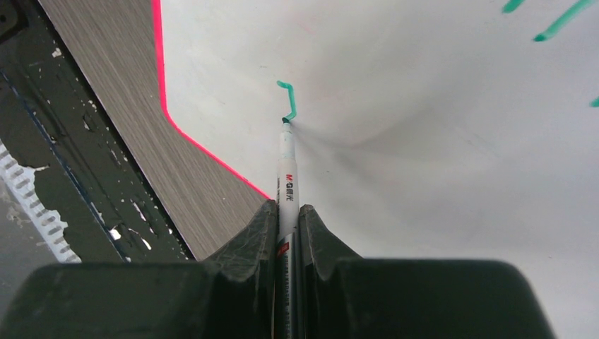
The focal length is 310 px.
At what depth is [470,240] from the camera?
184mm

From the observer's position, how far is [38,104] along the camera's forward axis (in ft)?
0.947

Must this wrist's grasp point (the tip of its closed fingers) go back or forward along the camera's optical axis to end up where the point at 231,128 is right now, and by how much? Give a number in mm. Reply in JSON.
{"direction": "forward", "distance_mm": 69}

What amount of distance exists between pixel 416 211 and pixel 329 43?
0.115 meters

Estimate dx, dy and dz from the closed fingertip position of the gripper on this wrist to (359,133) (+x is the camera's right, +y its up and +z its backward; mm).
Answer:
(38, 40, -16)

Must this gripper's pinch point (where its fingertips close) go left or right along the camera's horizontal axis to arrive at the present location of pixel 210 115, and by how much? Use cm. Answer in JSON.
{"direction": "left", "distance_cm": 5.8}

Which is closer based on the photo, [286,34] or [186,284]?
[186,284]

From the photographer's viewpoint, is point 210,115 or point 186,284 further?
point 210,115

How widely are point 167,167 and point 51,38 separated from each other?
0.519 feet

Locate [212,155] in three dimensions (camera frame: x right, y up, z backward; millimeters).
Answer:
(-72, 15, -264)

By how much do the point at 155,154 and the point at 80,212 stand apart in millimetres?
101

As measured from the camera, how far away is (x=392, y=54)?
12.2 centimetres

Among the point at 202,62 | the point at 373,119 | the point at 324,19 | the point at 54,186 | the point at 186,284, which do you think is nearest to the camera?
the point at 186,284

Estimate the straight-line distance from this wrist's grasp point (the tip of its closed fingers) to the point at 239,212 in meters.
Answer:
0.150

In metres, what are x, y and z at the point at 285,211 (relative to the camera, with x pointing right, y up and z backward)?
(-0.004, -0.016, -0.128)

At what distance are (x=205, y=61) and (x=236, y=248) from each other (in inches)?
5.10

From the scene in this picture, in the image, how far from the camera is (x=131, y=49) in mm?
274

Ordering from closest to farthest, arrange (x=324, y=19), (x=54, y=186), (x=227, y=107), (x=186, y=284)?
(x=186, y=284) < (x=324, y=19) < (x=227, y=107) < (x=54, y=186)

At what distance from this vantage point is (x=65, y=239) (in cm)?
30.8

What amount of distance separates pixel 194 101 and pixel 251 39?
8.3 centimetres

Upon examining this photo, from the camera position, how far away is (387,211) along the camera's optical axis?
20.2 centimetres

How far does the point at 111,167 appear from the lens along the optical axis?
29.4 cm

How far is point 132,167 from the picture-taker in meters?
0.292

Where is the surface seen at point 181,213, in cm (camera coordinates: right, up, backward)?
(-11.0, -3.9, -29.5)

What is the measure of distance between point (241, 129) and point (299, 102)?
6.1 cm

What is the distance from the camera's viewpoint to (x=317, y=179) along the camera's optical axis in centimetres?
21.1

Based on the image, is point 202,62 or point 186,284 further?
point 202,62
